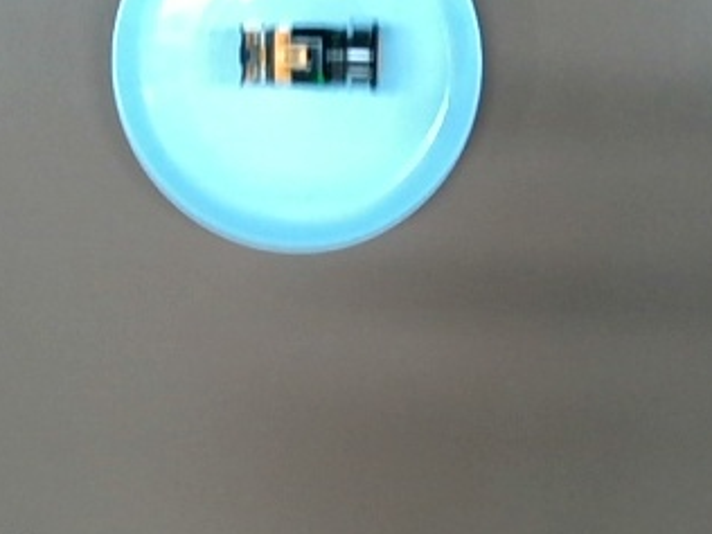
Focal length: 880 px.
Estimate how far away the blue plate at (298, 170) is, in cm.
44.2
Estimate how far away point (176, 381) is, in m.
0.50
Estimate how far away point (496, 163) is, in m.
0.47
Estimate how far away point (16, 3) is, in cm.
44.6
